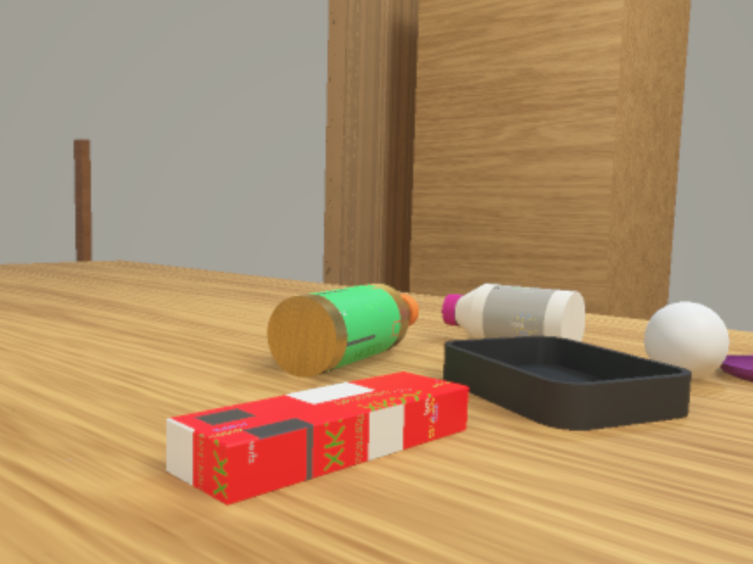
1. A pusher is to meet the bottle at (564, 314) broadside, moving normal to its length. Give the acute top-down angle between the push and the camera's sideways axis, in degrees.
54
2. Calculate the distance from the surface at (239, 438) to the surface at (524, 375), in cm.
18.9
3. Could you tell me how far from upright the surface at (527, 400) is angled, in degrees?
0
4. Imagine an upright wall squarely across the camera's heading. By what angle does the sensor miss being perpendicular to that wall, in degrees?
85
